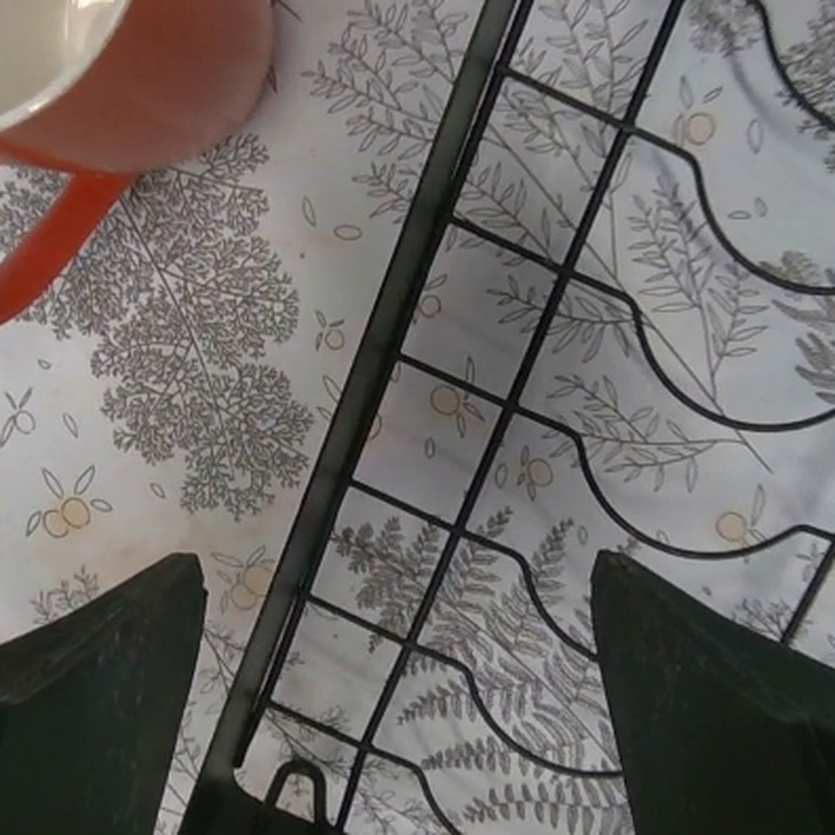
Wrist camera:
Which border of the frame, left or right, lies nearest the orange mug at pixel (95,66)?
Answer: left
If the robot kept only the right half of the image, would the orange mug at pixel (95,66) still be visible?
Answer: no
